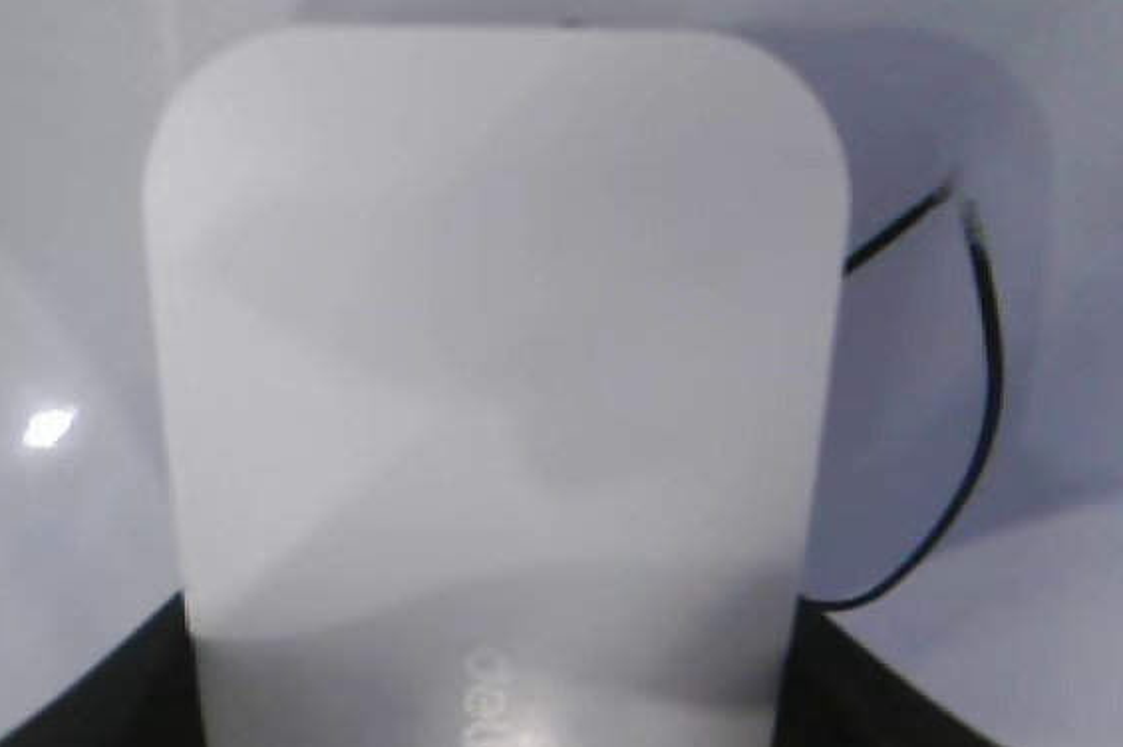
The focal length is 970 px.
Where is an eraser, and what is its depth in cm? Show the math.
Position in the image: (499, 392)
Opposite edges: (171, 487), (813, 487)
Span in the image = 813 − 171 = 642 px
Physical span ≈ 6.0 cm
Depth = focal length × physical span ÷ span in the image = 970 × 6.0 ÷ 642 = 9.1 cm
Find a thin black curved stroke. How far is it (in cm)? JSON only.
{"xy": [994, 392], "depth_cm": 11.4}
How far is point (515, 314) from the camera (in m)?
0.086
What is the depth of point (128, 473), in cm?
11.8
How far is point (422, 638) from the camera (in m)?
0.097
